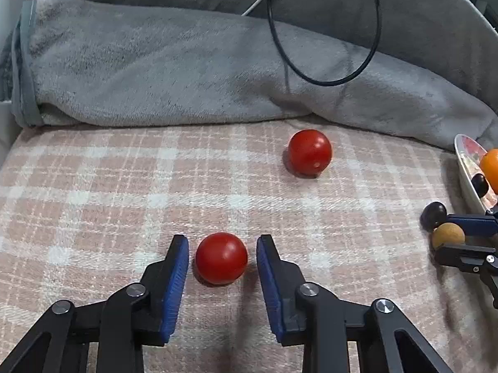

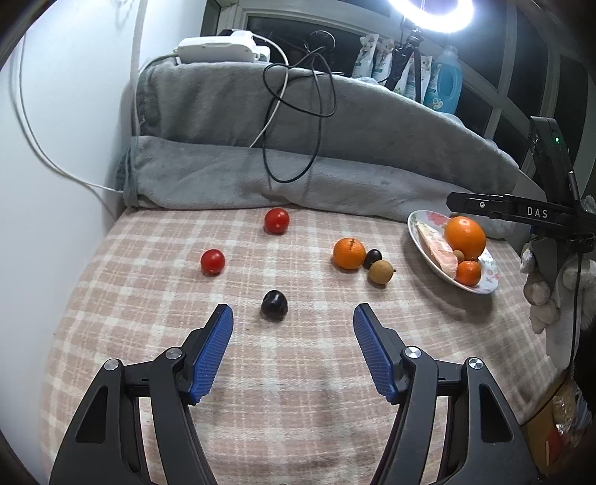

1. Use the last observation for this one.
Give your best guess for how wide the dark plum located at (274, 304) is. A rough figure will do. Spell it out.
two centimetres
